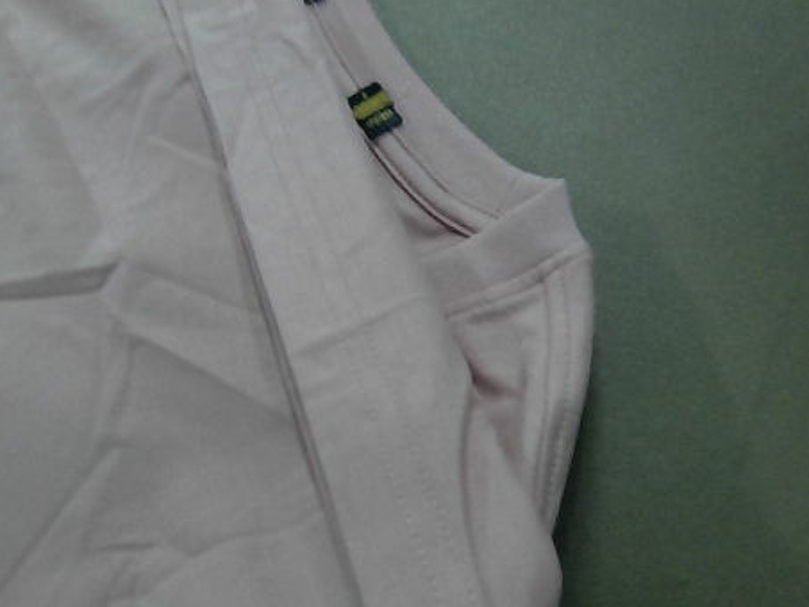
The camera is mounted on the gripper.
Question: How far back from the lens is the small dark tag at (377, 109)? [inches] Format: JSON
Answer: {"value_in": 10.0}

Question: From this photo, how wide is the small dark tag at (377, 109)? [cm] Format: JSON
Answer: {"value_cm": 1.3}

